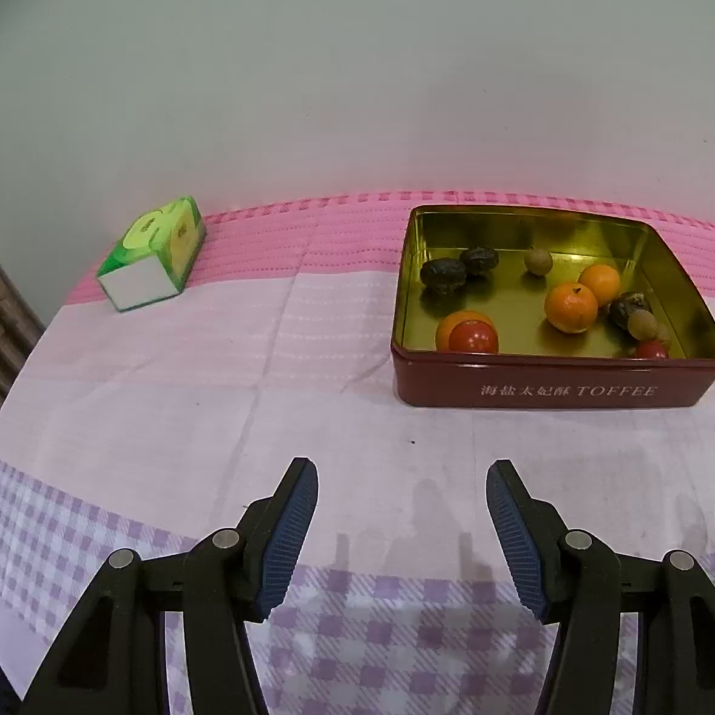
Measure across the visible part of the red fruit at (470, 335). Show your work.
Actual span ≈ 2.7 cm
Edges: (449, 335), (497, 337)
Apparent span = √((497 − 449)² + (337 − 335)²) = 48 px
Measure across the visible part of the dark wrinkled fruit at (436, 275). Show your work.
Actual span ≈ 3.6 cm
Edges: (420, 275), (466, 275)
Apparent span = 466 − 420 = 46 px
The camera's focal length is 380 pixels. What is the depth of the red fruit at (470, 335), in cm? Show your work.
Distance from the camera = focal length × actual span ÷ apparent span = 380 × 2.7 ÷ 48 = 21.4 cm
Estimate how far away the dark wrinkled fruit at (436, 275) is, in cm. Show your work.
Distance from the camera = focal length × actual span ÷ apparent span = 380 × 3.6 ÷ 46 = 29.7 cm
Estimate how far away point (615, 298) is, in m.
0.263
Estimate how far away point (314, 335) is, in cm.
28.6
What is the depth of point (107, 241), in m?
0.484
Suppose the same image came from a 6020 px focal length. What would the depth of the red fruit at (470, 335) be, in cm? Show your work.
Distance from the camera = focal length × actual span ÷ apparent span = 6020 × 2.7 ÷ 48 = 338.6 cm
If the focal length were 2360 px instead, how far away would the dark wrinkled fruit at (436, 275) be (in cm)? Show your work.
Distance from the camera = focal length × actual span ÷ apparent span = 2360 × 3.6 ÷ 46 = 184.7 cm
